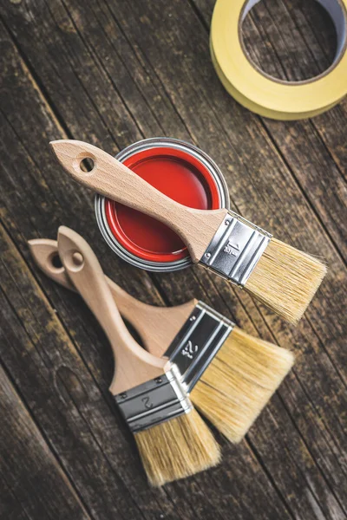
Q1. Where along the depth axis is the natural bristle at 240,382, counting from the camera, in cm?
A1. 52.7 cm.

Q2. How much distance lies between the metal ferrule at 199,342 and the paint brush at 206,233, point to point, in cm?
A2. 9.0 cm.

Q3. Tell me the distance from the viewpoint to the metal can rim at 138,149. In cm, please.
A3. 48.7 cm.

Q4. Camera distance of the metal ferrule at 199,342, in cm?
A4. 51.9 cm.

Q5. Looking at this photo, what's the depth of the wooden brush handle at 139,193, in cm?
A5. 47.0 cm.

